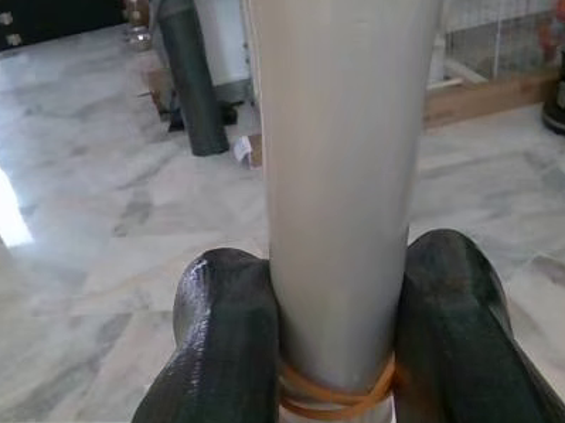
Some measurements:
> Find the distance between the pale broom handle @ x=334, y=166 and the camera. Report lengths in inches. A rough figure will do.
Roughly 3 inches.
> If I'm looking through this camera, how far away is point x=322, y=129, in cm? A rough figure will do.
Roughly 7 centimeters.
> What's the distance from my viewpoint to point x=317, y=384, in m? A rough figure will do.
Roughly 0.09 meters.
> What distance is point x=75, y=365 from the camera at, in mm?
Roughly 1201 millimeters.
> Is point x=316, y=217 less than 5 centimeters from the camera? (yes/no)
No.
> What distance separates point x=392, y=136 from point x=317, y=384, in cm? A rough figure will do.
Roughly 4 centimeters.
